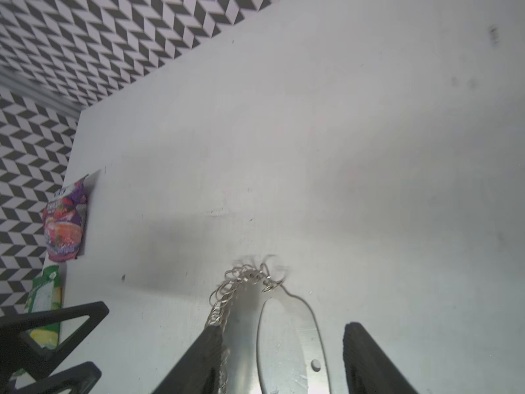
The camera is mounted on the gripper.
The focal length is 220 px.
Check whether the plate at column 245, row 317 sits less than 26 centimetres away from the jaw tips. Return JSON.
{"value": true}
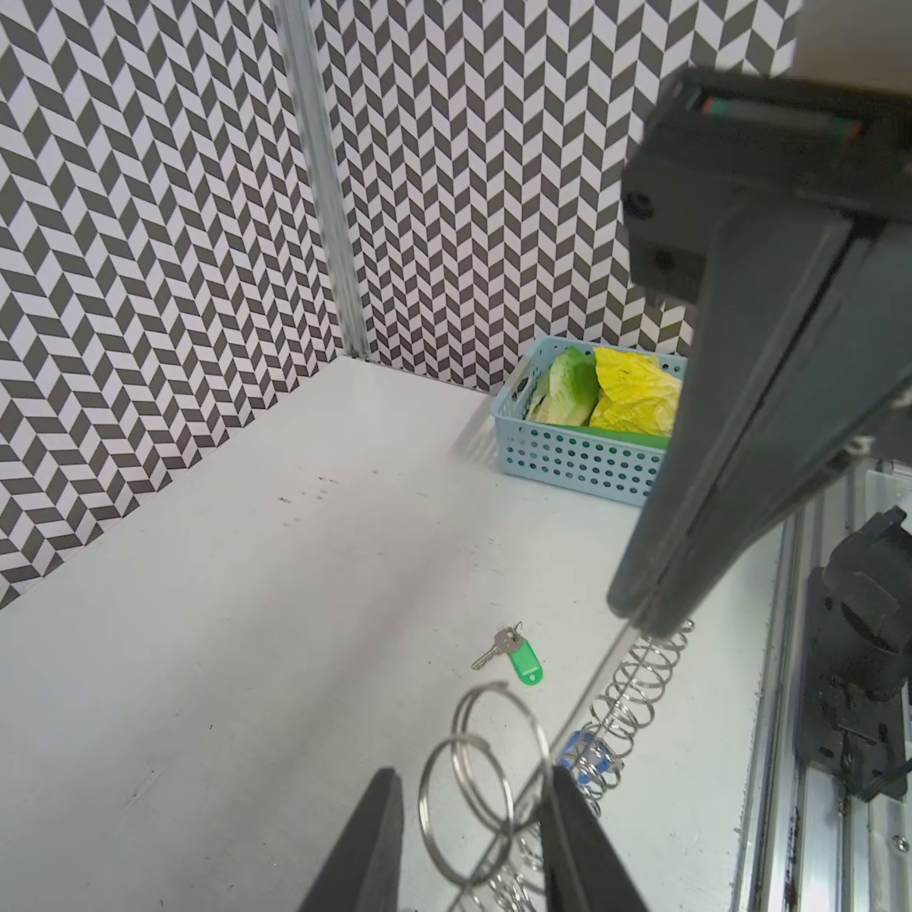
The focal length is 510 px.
Check whether the small blue tag at column 581, row 750 sits less than 24 centimetres away from the jaw tips. Return JSON.
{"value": false}
